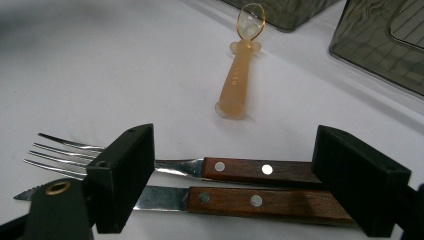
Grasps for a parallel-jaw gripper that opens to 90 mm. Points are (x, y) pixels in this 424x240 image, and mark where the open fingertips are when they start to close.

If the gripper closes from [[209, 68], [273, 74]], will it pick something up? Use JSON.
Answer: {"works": true}

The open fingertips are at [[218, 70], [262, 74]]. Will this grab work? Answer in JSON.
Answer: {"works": true}

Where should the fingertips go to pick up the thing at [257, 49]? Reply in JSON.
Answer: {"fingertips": [[215, 75], [262, 79]]}

